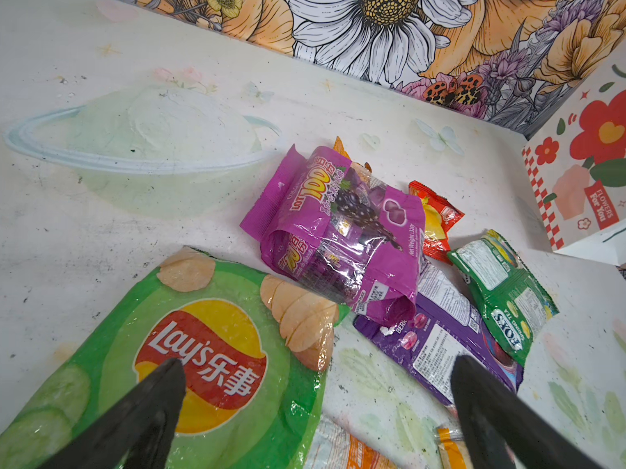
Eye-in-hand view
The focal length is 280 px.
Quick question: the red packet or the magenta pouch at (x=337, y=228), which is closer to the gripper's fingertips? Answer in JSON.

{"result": "magenta pouch"}

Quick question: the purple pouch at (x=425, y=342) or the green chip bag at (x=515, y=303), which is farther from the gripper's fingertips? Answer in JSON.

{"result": "green chip bag"}

